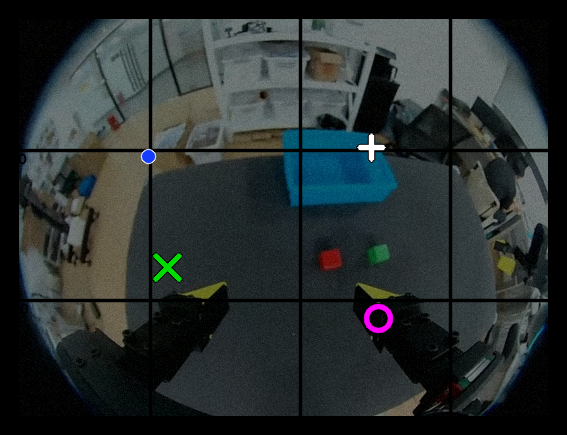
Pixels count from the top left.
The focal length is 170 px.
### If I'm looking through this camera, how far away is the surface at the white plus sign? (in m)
It's about 0.373 m away.

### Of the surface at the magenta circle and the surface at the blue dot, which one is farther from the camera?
Farther: the surface at the blue dot

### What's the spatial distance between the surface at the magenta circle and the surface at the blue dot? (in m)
roughly 1.743 m

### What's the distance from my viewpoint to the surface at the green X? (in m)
The surface at the green X sits about 0.282 m away.

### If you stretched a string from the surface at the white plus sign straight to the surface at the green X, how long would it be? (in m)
It comes to 0.538 m.

